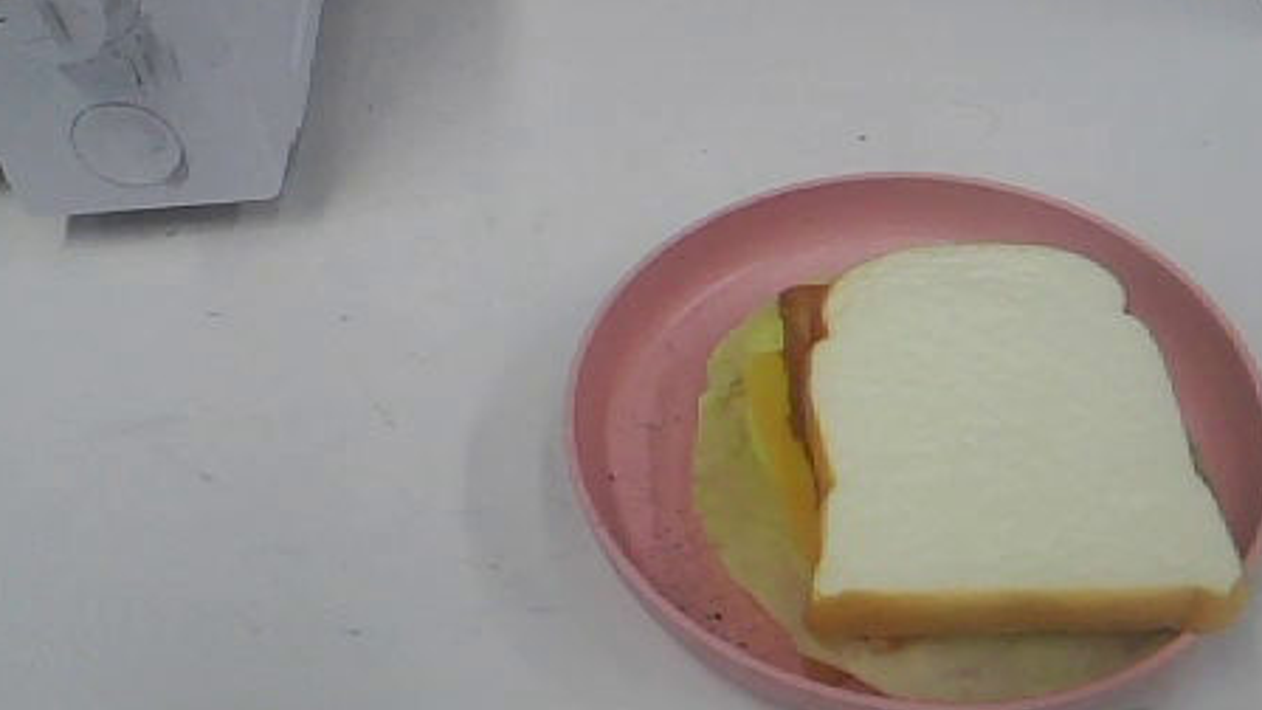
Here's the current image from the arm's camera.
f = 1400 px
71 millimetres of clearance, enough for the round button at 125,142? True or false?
true
